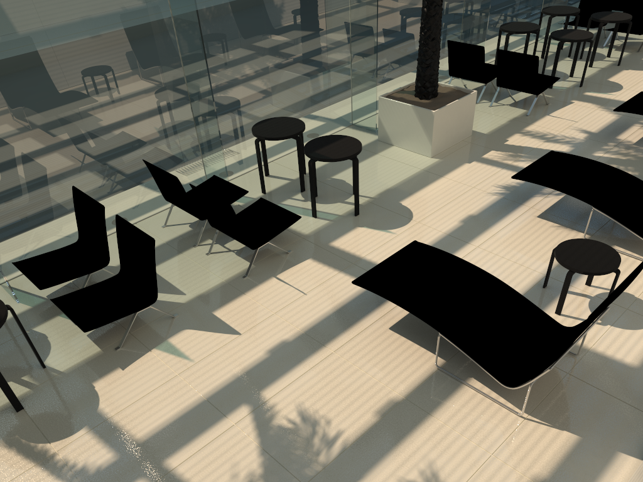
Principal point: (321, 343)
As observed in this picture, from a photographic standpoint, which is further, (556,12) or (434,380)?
(556,12)

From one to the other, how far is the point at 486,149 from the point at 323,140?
2.73 m

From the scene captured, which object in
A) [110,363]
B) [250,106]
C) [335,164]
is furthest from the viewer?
[335,164]

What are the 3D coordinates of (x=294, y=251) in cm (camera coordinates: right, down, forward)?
(-31, -104, 620)

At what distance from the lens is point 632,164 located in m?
7.28

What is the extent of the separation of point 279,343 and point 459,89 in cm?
529

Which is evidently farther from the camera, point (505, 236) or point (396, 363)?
point (505, 236)

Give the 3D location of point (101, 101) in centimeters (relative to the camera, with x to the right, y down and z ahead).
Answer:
(-238, -260, 592)

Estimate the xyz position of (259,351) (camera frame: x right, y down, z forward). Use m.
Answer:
(-0.57, 0.08, 5.01)

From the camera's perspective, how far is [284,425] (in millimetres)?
4359

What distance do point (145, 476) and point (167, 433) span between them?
0.41 metres

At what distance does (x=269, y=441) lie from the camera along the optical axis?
13.9 feet

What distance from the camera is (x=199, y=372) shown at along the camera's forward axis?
15.9 ft

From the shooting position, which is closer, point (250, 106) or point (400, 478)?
point (400, 478)

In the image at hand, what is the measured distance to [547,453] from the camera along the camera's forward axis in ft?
13.2

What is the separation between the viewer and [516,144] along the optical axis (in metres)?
7.93

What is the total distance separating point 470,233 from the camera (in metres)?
6.26

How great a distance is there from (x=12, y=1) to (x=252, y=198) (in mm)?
3153

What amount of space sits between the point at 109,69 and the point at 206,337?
314 centimetres

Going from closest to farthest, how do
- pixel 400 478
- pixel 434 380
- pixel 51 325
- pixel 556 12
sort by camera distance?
pixel 400 478, pixel 434 380, pixel 51 325, pixel 556 12

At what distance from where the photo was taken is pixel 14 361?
16.7 ft

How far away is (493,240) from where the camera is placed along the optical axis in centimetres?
613

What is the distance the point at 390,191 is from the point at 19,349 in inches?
185
